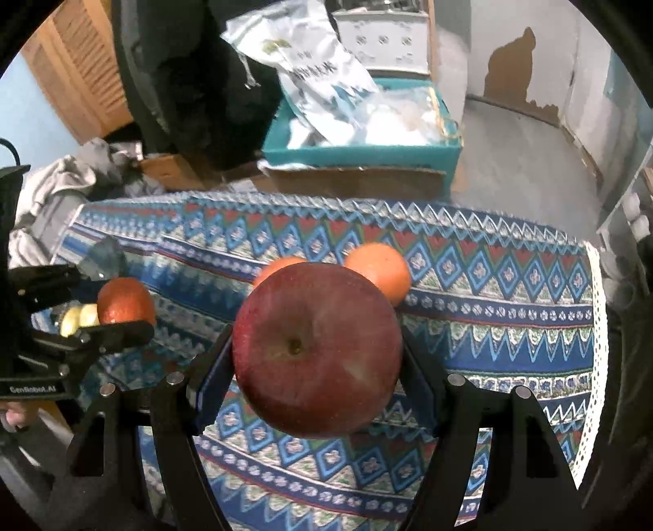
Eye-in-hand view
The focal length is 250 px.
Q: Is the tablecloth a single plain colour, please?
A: No, it's patterned.
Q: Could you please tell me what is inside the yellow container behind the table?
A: It's teal, and holds plastic packaging.
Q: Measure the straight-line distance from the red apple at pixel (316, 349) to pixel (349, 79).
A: About 54.7 cm.
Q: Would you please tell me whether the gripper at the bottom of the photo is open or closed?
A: It is partly open, with its jaws on either side of a large apple.
